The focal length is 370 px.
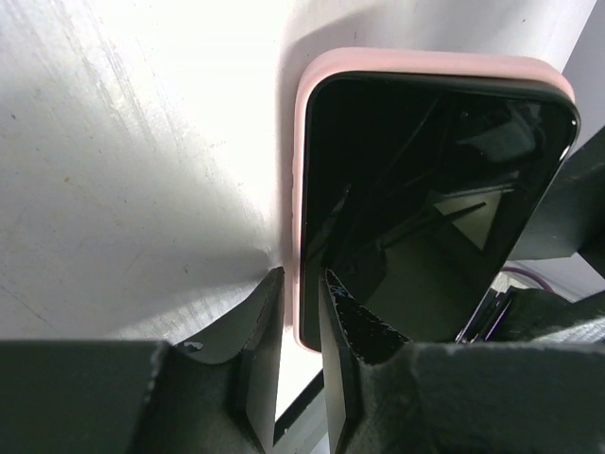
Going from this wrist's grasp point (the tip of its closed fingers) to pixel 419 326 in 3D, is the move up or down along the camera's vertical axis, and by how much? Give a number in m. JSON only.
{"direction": "down", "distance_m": 0.026}

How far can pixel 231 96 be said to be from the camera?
9.1 cm

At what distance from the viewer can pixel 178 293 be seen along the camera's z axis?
0.373ft

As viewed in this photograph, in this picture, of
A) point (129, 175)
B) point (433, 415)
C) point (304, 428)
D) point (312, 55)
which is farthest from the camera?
point (304, 428)

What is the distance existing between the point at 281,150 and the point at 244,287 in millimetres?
55

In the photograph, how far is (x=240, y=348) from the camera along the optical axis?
2.81 inches

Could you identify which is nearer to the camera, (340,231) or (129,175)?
(129,175)

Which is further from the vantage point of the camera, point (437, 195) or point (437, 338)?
point (437, 338)

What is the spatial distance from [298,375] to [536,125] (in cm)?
20.3

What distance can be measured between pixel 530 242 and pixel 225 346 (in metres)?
0.149

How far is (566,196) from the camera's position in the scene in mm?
147

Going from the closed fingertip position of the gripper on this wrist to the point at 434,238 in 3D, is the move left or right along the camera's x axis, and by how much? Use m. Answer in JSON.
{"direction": "right", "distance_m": 0.050}

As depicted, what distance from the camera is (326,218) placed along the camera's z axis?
130 millimetres

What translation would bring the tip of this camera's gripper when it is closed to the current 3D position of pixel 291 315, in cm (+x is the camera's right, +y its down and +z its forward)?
(-0.5, 2.4, 3.5)

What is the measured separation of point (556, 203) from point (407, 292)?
7.0 centimetres

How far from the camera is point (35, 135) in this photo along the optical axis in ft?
0.210

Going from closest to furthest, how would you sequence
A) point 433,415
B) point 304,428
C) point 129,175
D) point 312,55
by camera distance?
1. point 433,415
2. point 129,175
3. point 312,55
4. point 304,428

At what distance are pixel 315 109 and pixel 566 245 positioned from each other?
146 millimetres

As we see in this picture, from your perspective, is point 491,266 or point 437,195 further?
point 491,266

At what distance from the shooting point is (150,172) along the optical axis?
85mm

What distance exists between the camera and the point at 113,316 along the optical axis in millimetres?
99

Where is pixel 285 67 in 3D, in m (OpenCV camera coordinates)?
(-0.005, -0.045, 0.100)

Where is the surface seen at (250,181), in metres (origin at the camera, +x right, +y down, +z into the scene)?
(-0.016, -0.016, 0.113)

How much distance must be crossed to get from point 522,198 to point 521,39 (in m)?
0.183

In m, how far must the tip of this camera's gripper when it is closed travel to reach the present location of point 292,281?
0.016

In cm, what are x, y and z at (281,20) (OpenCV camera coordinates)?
(-0.6, -5.3, 9.1)

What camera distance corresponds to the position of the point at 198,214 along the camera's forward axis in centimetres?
10.3
